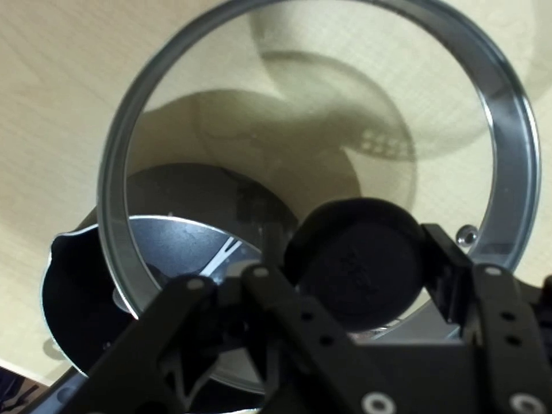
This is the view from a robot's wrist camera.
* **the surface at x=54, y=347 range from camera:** 0.493 meters.
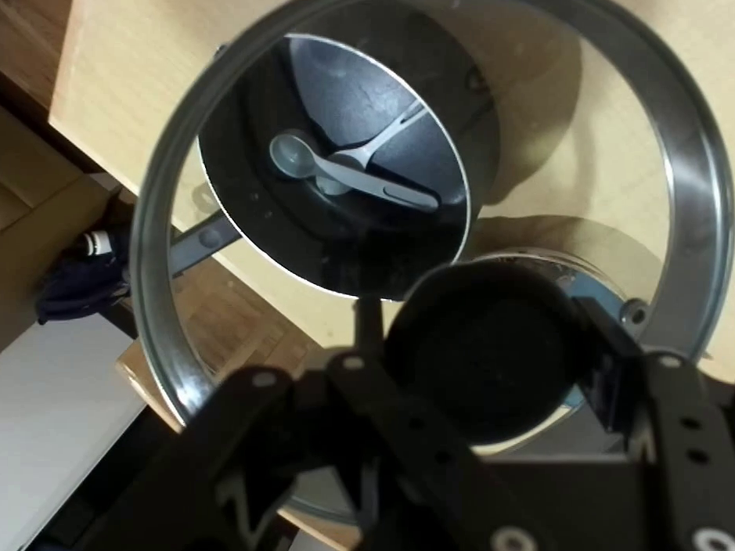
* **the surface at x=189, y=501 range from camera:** 0.085 meters.
